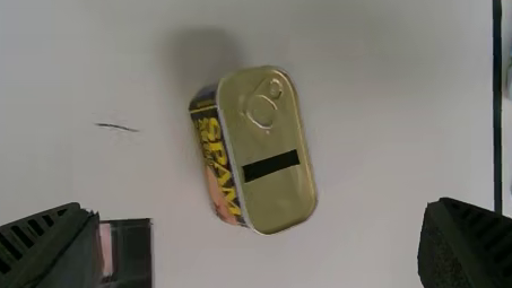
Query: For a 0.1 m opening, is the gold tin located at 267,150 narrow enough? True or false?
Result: true
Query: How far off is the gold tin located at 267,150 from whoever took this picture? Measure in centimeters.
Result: 25.7 cm or so.
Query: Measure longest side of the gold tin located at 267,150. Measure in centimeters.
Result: Somewhere around 9.6 cm.
